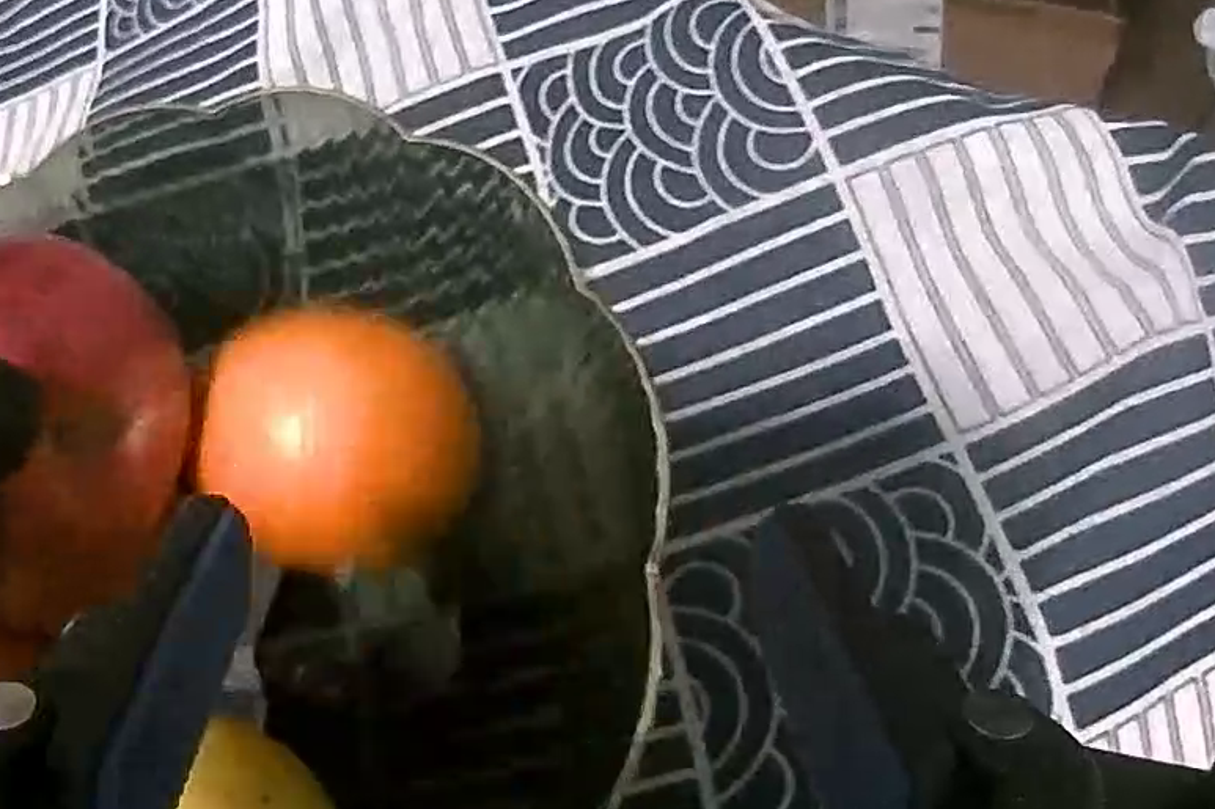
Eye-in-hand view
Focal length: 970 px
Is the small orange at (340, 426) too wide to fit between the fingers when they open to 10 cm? No.
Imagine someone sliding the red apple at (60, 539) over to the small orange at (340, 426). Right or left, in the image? Right.
